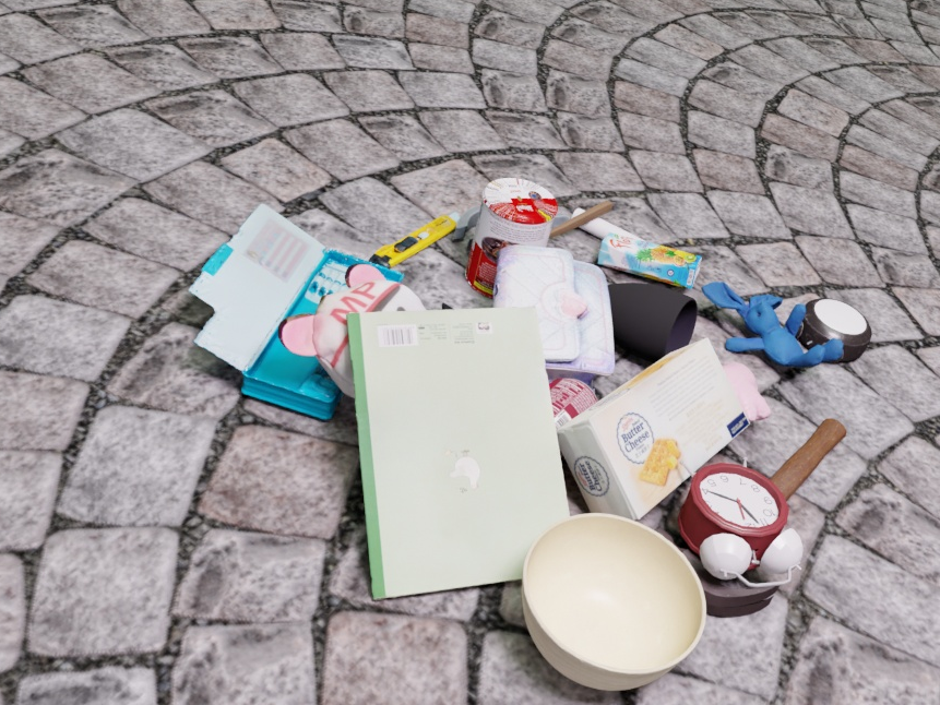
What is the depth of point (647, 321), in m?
1.107
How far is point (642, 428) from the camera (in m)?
0.952
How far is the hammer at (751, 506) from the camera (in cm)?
99.5
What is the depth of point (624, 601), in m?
0.777
